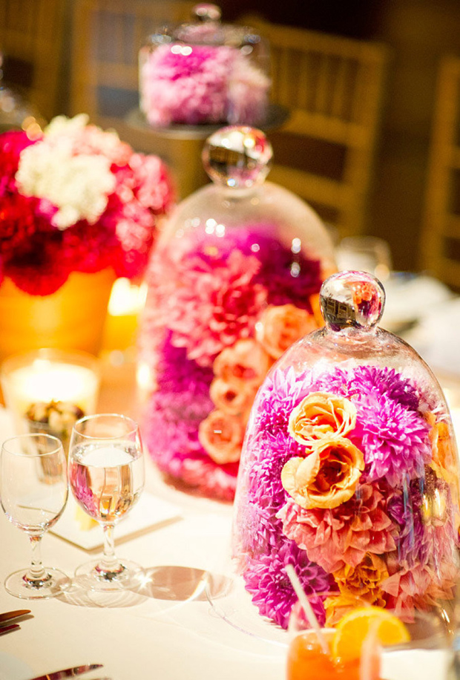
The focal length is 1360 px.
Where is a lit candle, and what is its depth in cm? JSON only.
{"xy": [53, 384], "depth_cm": 152.2}
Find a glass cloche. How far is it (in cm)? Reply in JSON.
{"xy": [226, 307], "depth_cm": 134.8}
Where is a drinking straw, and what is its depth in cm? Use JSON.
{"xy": [307, 607], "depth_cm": 99.8}
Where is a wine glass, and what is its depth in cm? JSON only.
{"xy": [107, 489], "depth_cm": 118.8}
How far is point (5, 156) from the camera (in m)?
1.555
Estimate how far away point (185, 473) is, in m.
1.391
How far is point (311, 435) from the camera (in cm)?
111.4
